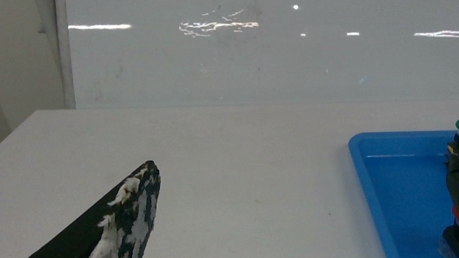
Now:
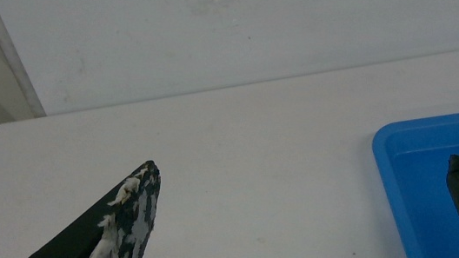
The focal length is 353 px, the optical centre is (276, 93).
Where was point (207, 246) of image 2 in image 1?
[214, 203]
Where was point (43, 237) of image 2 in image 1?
[74, 188]
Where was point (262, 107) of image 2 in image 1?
[262, 121]
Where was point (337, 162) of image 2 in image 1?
[320, 159]
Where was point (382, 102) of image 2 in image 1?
[357, 127]
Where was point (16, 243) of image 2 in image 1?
[51, 190]
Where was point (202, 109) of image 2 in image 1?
[213, 118]
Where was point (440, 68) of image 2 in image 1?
[402, 110]
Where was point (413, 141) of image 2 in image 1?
[378, 148]
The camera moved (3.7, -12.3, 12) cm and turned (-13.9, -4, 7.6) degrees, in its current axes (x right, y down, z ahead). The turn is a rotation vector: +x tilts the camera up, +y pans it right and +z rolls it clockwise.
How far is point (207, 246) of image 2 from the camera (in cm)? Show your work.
In image 1: (214, 203)
Lens distortion: small
With the camera's turn undone = (214, 203) rotated by (13.9, 4, -7.6) degrees = (250, 119)
Shift in y = 119 - 246 = -127 px
Pixels from centre = 119 - 93 = 26 px
Depth = (focal length · move down - pixels from centre · move ahead) / shift = (353 · (-12.3) - 26 · 12) / (-127) = (-4341.9 - 312) / (-127) = -4653.9 / (-127) = 36.6 cm
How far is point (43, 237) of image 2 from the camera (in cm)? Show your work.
In image 1: (74, 188)
Lens distortion: small
With the camera's turn undone = (74, 188) rotated by (13.9, 4, -7.6) degrees = (121, 121)
Shift in y = 121 - 237 = -116 px
Pixels from centre = 121 - 93 = 28 px
Depth = (focal length · move down - pixels from centre · move ahead) / shift = (353 · (-12.3) - 28 · 12) / (-116) = (-4341.9 - 336) / (-116) = -4677.9 / (-116) = 40.3 cm
